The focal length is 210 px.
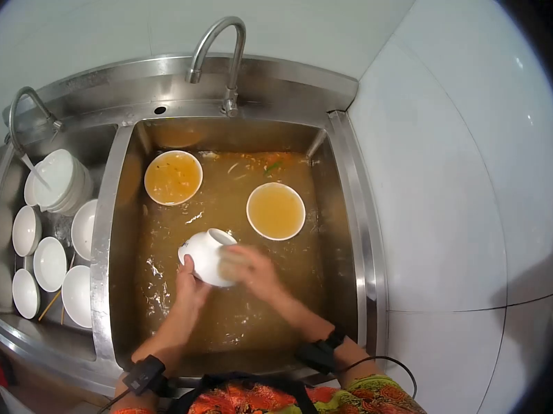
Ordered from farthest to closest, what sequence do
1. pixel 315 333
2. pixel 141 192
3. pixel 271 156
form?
pixel 271 156 → pixel 141 192 → pixel 315 333

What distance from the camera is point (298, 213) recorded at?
1.925 feet

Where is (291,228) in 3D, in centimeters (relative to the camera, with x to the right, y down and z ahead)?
(4.2, 5.8, 57.5)

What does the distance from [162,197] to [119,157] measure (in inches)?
7.02

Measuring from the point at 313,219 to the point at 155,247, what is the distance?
43.9 cm

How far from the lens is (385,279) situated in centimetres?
42.6

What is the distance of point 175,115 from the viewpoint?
0.452 metres

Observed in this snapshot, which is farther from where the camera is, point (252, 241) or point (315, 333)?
point (252, 241)

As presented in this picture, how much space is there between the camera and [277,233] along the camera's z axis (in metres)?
0.564

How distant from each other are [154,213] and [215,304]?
11.41 inches

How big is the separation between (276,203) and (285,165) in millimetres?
139

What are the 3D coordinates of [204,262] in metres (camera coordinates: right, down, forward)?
(-0.161, 0.124, 0.446)

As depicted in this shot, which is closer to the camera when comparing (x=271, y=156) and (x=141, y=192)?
(x=141, y=192)

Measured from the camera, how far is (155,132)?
18.89 inches

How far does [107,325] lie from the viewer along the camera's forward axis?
253 mm

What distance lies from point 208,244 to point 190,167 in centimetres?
23.4

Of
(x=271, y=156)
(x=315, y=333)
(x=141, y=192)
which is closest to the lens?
(x=315, y=333)

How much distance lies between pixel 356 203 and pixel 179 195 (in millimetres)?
457

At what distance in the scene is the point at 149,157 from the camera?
53.0cm

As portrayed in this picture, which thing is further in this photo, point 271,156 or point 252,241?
point 271,156

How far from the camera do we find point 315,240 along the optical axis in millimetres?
573

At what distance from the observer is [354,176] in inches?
19.83

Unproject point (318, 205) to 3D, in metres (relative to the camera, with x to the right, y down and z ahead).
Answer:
(0.126, -0.005, 0.621)
